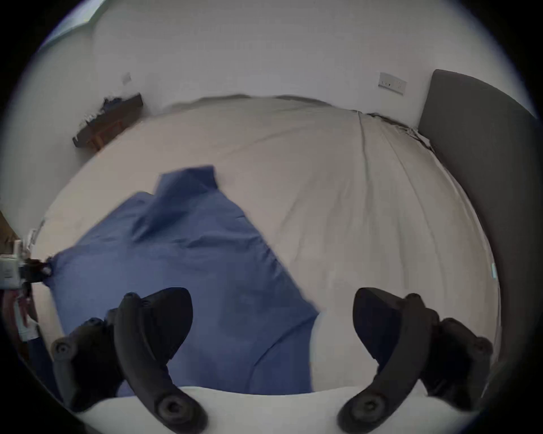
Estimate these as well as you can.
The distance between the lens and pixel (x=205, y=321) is 15.2 cm.
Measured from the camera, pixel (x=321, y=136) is 44.0 cm away.
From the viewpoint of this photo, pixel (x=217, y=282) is 18.4 cm away.
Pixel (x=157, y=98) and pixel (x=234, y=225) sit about 160.4 cm from each other.
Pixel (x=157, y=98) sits 92.9 cm from the camera.
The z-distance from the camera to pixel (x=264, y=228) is 23.5 cm.
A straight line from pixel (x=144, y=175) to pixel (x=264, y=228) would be 36.7 cm long.
